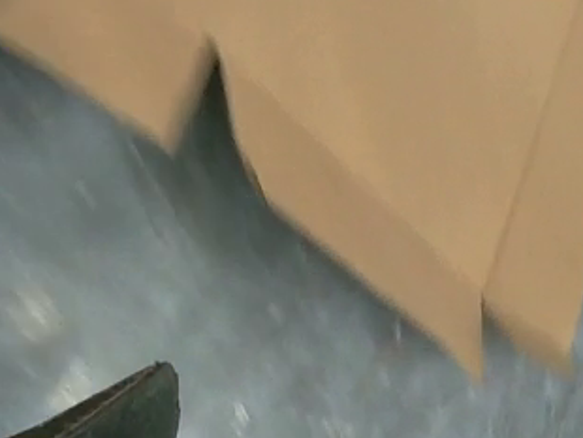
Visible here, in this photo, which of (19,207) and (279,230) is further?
(279,230)

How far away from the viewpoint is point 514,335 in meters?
0.359

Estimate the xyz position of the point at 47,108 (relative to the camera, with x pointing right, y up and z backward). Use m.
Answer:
(-0.077, 0.035, -0.252)

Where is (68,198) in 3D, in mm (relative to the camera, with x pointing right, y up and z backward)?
(-71, 6, -251)

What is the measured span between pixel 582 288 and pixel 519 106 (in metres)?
0.104

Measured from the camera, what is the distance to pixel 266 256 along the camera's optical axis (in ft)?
0.952

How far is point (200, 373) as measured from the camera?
26.9 cm

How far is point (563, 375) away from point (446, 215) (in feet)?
0.395

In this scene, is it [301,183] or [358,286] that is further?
[358,286]

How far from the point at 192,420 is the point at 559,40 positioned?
0.974 feet

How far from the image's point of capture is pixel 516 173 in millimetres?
381

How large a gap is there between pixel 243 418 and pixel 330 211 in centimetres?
8.4

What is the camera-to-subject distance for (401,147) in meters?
0.336

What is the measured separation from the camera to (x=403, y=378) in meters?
0.322

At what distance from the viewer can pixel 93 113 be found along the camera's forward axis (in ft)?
0.851

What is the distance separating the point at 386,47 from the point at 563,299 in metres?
0.161

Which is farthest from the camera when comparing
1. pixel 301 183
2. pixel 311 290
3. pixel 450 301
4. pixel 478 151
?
pixel 478 151

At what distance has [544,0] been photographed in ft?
1.344

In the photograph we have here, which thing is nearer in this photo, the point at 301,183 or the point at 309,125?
the point at 301,183

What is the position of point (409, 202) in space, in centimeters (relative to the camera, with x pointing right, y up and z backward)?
(5.4, 0.8, -33.5)

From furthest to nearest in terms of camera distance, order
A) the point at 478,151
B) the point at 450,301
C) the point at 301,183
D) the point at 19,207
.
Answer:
the point at 478,151 > the point at 450,301 > the point at 301,183 > the point at 19,207

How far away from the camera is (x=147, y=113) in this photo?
0.741 ft

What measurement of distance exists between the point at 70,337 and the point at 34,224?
3.7 centimetres
